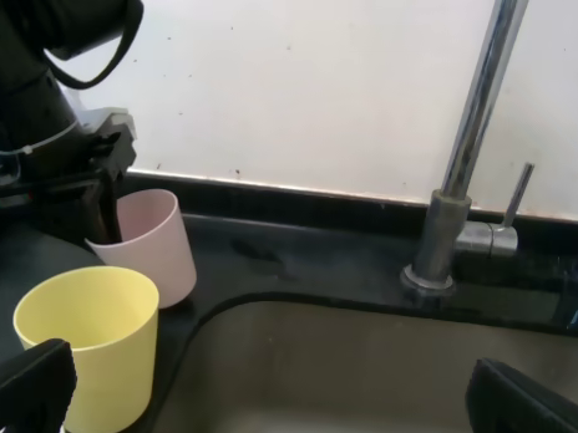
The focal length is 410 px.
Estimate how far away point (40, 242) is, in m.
0.429
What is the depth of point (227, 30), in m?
0.447
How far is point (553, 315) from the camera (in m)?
0.409
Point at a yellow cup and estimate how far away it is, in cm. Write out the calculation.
Location: (91, 306)
Endpoints: (67, 272), (139, 416)
Span in pixels = √((139 − 67)² + (416 − 272)²) = 161 px
Physical span ≈ 9.8 cm
Distance = focal length × physical span / span in pixels = 410 × 9.8 / 161 = 25.0 cm
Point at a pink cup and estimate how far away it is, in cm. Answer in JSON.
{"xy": [152, 253], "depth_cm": 29.7}
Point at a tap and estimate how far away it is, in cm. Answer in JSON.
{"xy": [481, 237], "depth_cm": 40.4}
